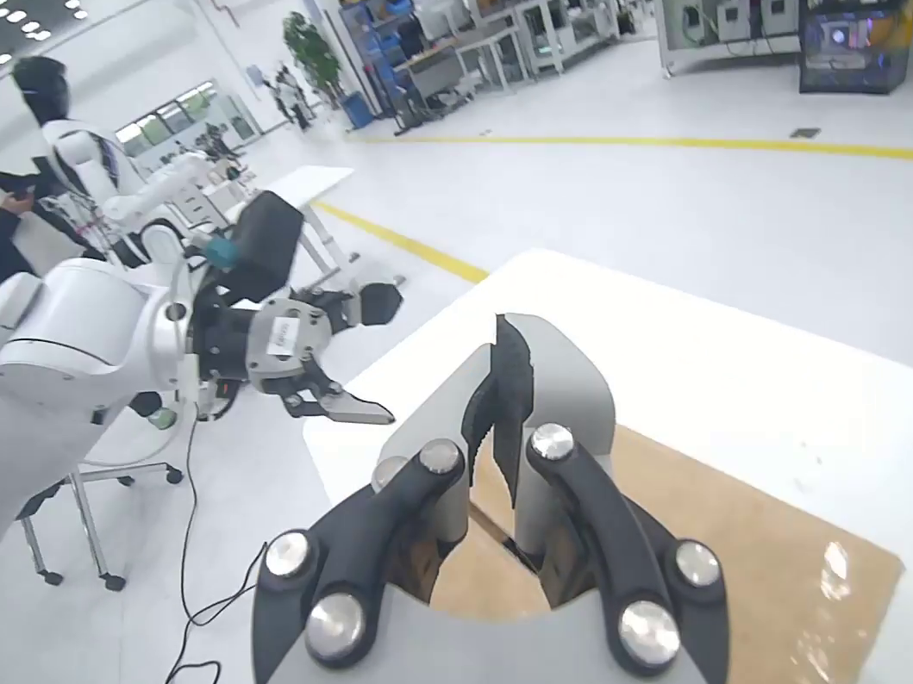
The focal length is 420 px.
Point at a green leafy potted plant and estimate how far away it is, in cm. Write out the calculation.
Pixel: (309, 59)
Opposite edges: (286, 16), (341, 96)
Span in the image = sqrt((341 - 286)**2 + (96 - 16)**2) = 97 px
Actual span ~ 120.2 cm
Distance = focal length * actual span / span in the image = 420 * 120.2 / 97 = 520.5 cm
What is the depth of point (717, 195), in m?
1.828
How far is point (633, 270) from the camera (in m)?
1.677
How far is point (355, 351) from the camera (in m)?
2.025
